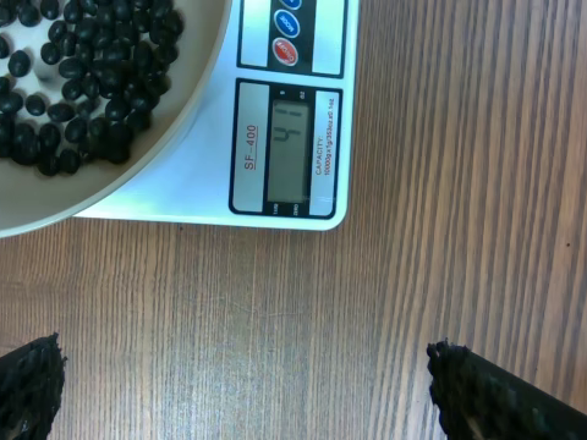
Can you see whether point (94, 180) or point (316, 234) is farther from the camera?
point (316, 234)
Need depth of point (300, 20) from the camera.
202 mm
How far is point (170, 223) from where the picture was taken?
214 mm
Tell me if point (349, 226) is beyond 100 mm from the camera.
yes
Could you estimate how far point (257, 72) is from the camera?
198 mm
Please report the distance between the lens and point (358, 176).
226 mm
